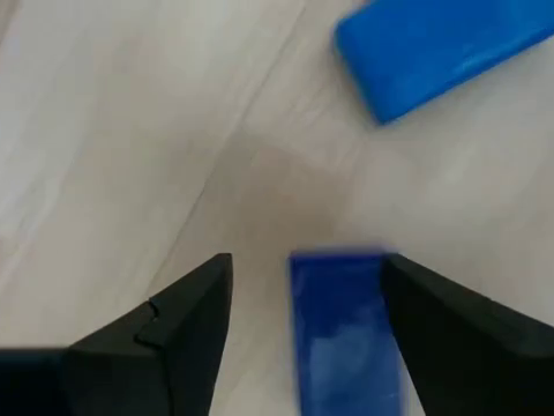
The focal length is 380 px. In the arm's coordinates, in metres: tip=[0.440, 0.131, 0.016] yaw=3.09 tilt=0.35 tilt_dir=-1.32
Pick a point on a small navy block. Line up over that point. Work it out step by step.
Small navy block: pixel (342, 329)
Where the gripper would land: (312, 264)
Gap right in the picture ≈ 0.009 m
Gap up in the picture ≈ -0.020 m
Picture right, in the arm's axes = (cos(yaw), sin(yaw)) = (cos(3.09), sin(3.09)) = (-0.999, 0.052)
Picture up, in the arm's axes = (-sin(yaw), cos(yaw)) = (-0.052, -0.999)
Move = gap right × picture right + gap up × picture up = 0.009 × (-0.999, 0.052) + (-0.020) × (-0.052, -0.999) = (-0.008, 0.020) m
Target = tip + move = (0.440, 0.131) + (-0.008, 0.020) = (0.432, 0.151) m
Length of the move = √((-0.008)² + 0.020²) = 0.022 m
Already lined up (within 0.02 m)? 0.022 ≥ 0.02, so no
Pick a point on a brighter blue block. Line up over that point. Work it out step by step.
Brighter blue block: pixel (451, 46)
Where the gripper would land: (312, 264)
Gap right in the picture ≈ 0.040 m
Gap up in the picture ≈ 0.065 m
Picture right, in the arm's axes = (cos(yaw), sin(yaw)) = (cos(3.09), sin(3.09)) = (-0.999, 0.052)
Picture up, in the arm's axes = (-sin(yaw), cos(yaw)) = (-0.052, -0.999)
Move = gap right × picture right + gap up × picture up = 0.040 × (-0.999, 0.052) + 0.065 × (-0.052, -0.999) = (-0.043, -0.063) m
Target = tip + move = (0.440, 0.131) + (-0.043, -0.063) = (0.397, 0.068) m
Length of the move = √((-0.043)² + (-0.063)²) = 0.076 m
Already lined up (within 0.02 m)? 0.076 ≥ 0.02, so no
